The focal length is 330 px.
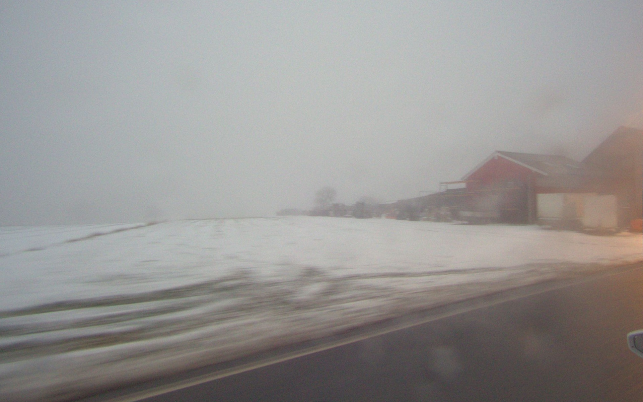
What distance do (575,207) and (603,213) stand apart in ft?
12.4

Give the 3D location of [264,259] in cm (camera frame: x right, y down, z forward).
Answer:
(-185, 168, 1019)

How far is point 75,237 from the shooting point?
635 inches

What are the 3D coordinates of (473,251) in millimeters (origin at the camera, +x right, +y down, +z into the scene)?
(5000, 1530, 11066)

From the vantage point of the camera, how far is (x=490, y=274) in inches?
288

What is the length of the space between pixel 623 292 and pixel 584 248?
25.0ft

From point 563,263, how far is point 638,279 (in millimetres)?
1375

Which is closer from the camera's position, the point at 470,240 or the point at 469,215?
the point at 470,240

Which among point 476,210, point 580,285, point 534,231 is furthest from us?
point 476,210

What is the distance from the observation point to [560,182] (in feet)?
103

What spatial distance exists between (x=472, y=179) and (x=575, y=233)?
2028cm

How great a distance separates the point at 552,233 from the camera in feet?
62.2

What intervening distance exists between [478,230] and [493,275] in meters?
14.5

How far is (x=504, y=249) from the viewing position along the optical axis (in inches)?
455

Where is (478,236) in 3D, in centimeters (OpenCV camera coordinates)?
(804, 163, 1712)

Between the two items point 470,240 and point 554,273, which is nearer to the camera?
point 554,273

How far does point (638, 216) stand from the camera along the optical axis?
70.2ft

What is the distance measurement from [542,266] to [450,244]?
5.01 metres

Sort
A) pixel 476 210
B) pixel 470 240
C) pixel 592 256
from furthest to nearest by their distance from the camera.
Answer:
pixel 476 210 → pixel 470 240 → pixel 592 256

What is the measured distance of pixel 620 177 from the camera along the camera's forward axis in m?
39.9

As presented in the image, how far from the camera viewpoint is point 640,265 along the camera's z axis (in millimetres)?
8905

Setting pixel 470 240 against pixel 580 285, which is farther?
pixel 470 240

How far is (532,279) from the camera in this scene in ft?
22.8
